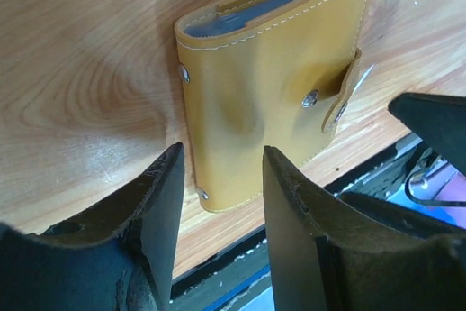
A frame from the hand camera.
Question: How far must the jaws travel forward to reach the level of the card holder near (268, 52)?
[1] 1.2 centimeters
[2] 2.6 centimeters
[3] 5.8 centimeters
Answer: [1] 1.2 centimeters

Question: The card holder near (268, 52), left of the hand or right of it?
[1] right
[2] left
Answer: [1] right

